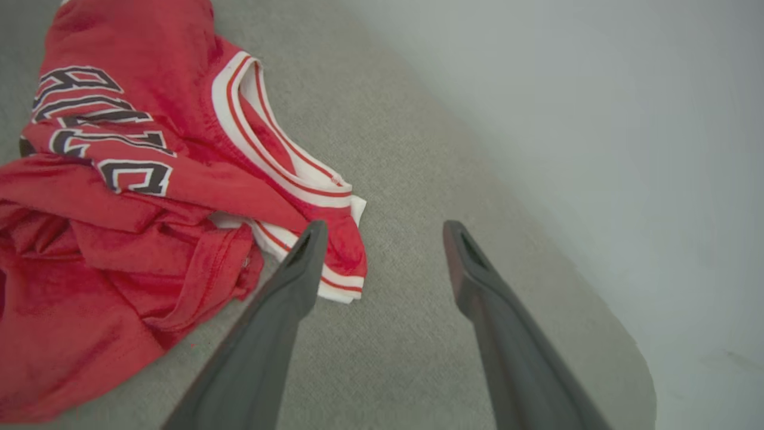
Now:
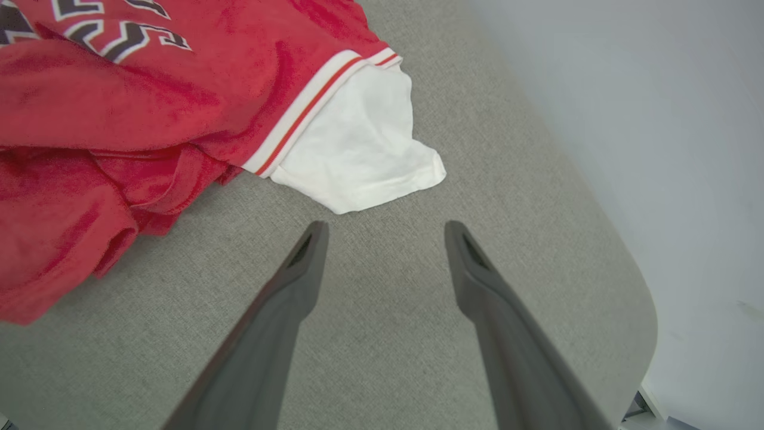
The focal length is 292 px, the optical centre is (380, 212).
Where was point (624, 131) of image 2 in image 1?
[583, 197]
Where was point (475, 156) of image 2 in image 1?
hidden
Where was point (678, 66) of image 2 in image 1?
[616, 141]
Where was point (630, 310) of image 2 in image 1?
[622, 368]
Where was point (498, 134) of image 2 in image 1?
[472, 206]
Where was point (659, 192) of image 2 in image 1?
[625, 249]
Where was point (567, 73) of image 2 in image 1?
[525, 151]
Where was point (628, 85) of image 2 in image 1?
[578, 159]
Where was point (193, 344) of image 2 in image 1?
out of view
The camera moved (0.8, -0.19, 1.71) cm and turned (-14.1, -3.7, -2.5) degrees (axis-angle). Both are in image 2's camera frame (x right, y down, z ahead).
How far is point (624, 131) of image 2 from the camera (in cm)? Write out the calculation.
Same point in image 1: (583, 197)
Lens distortion: small
Without the rotation = (583, 197) rotated by (14.1, 3.7, 2.5) degrees = (624, 130)
Disparity in y = 130 − 131 = -1 px, too small to triangulate
Estimated depth ≈ 40.0 cm
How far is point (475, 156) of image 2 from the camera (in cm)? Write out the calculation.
Same point in image 1: hidden, so can't triangulate
Estimated depth ≈ 27.4 cm
